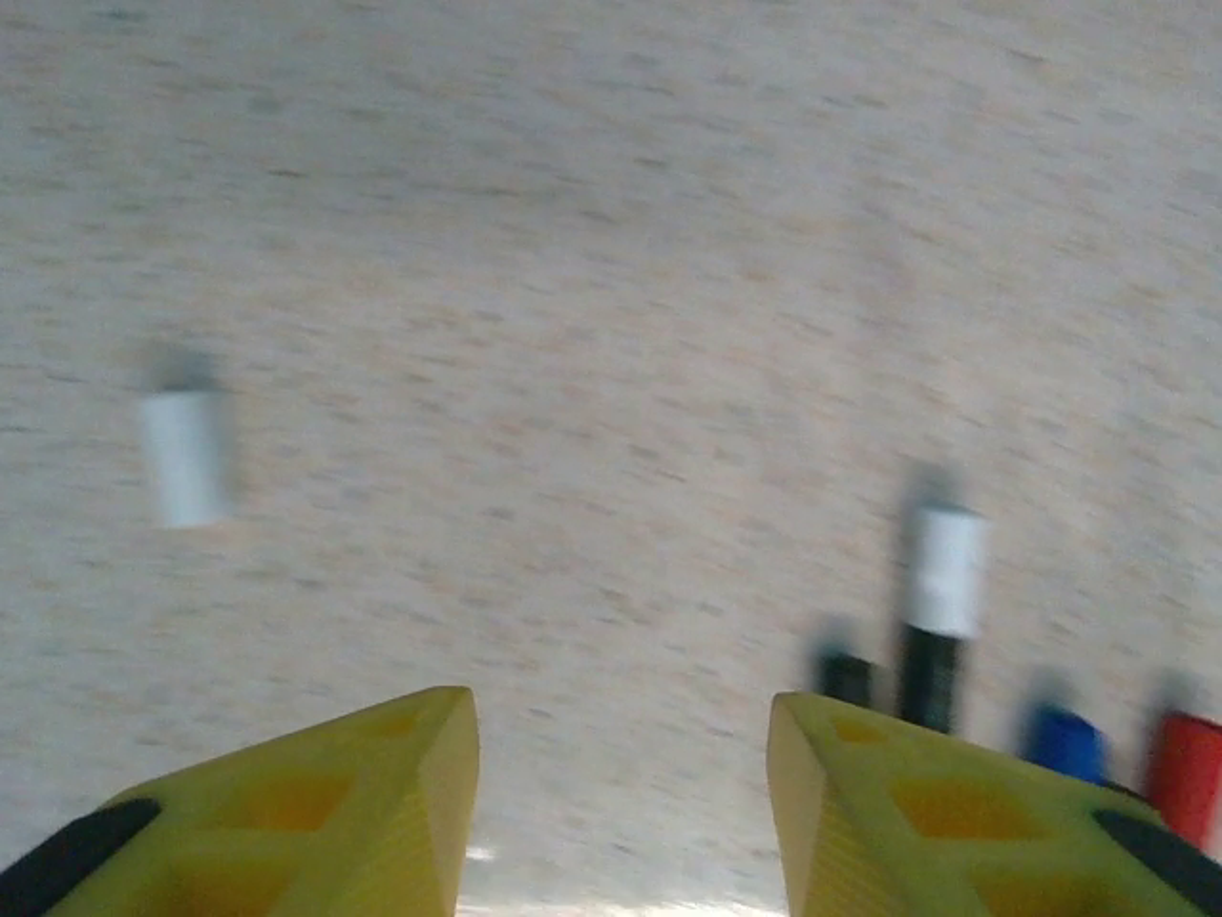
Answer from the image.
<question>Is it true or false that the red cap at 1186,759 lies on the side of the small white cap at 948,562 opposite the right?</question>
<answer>false</answer>
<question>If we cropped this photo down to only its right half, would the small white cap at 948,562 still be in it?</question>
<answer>yes</answer>
